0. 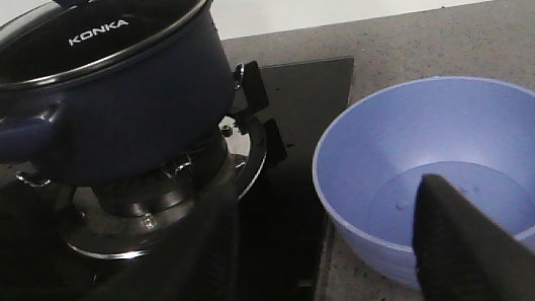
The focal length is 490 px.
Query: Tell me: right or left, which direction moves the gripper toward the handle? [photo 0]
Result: left
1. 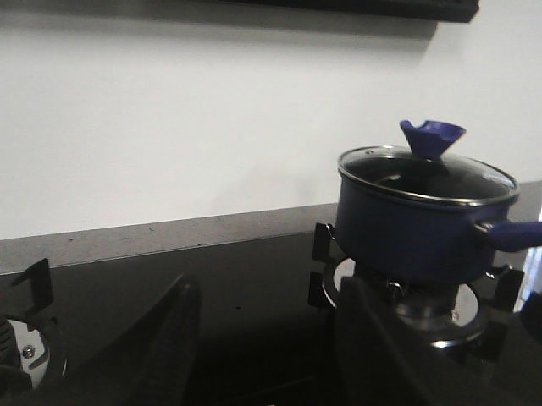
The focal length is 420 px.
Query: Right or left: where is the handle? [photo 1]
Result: right
